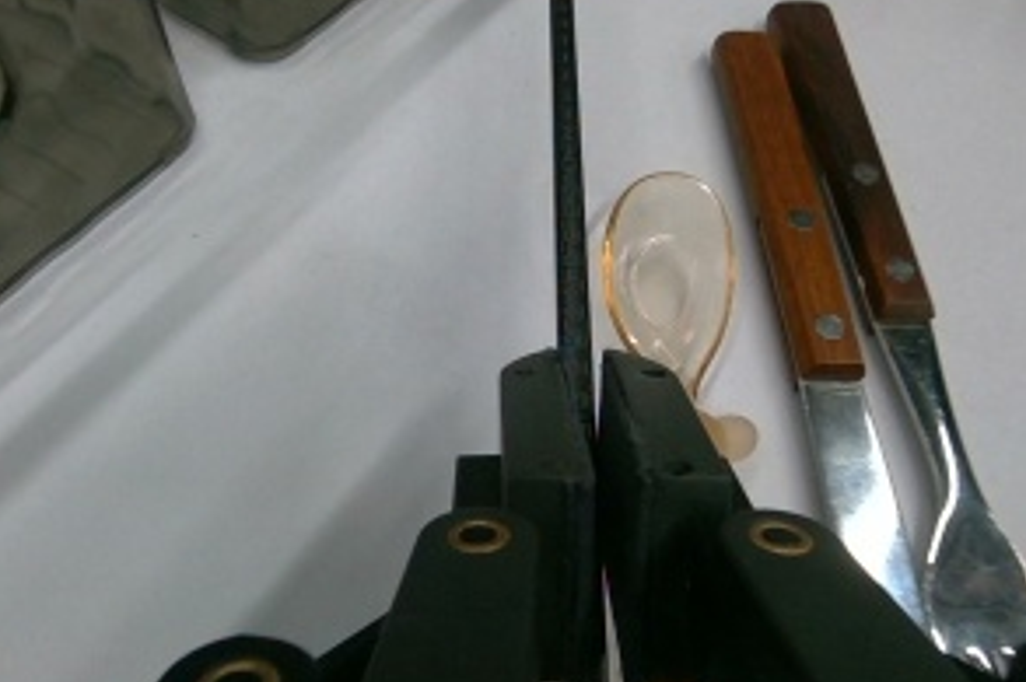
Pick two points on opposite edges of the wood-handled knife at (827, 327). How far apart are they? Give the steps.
Physical span ≈ 1.3 cm
Opposite edges: (787, 338), (851, 322)
Span in pixels = sqrt((851 - 787)^2 + (338 - 322)^2) = 66 px
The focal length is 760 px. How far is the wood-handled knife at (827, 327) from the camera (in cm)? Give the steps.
Depth = focal length * physical span / span in pixels = 760 * 1.3 / 66 = 15.0 cm
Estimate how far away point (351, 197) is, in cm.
16.8
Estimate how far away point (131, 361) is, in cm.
14.5
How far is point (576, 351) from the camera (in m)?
0.100
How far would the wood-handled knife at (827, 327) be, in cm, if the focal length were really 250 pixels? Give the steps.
Depth = focal length * physical span / span in pixels = 250 * 1.3 / 66 = 4.9 cm
